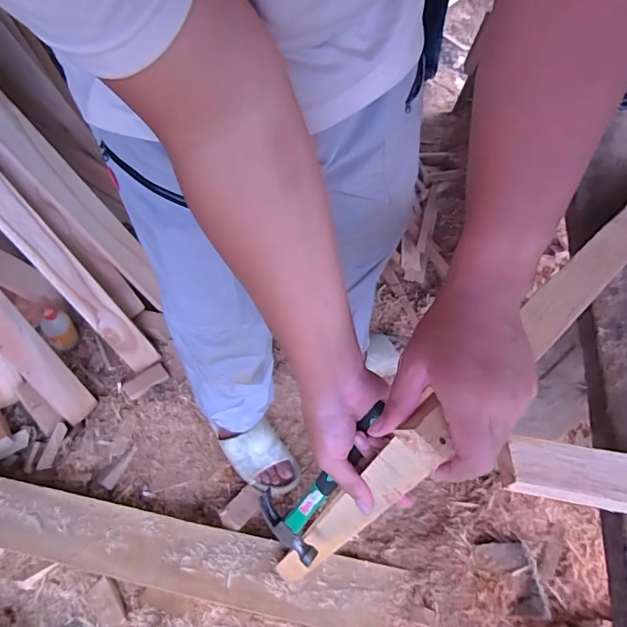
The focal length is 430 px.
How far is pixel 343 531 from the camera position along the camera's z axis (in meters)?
0.528

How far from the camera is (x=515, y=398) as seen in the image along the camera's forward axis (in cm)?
34.1

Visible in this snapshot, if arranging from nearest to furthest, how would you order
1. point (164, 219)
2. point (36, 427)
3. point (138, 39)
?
1. point (138, 39)
2. point (164, 219)
3. point (36, 427)

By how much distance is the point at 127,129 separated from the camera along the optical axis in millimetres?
365

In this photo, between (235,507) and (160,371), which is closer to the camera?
(235,507)

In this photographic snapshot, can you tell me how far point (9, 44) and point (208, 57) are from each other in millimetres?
1156

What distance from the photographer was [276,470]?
0.943m

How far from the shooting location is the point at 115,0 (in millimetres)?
184

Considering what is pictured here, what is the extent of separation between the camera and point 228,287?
47.3 centimetres

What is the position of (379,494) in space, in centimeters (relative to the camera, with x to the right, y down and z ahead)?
(5.5, 16.8, 42.8)

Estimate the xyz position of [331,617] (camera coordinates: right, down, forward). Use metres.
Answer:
(0.020, 0.528, 0.793)

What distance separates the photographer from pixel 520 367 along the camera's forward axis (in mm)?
352

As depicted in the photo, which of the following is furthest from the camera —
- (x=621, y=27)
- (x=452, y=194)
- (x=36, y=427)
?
(x=452, y=194)

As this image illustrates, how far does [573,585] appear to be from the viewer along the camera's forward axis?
2.689 ft

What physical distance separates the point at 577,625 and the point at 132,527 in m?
0.759

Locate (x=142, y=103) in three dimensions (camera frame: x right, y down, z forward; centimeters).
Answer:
(-11.5, -13.9, 26.6)

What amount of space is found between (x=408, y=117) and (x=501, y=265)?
287 millimetres

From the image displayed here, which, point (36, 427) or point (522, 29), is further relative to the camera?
point (36, 427)

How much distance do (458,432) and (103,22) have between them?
33.4cm

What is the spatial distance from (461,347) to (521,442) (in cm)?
10.0

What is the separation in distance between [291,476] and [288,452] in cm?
5.2

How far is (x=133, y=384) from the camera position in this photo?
1025 mm

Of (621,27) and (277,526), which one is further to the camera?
(277,526)
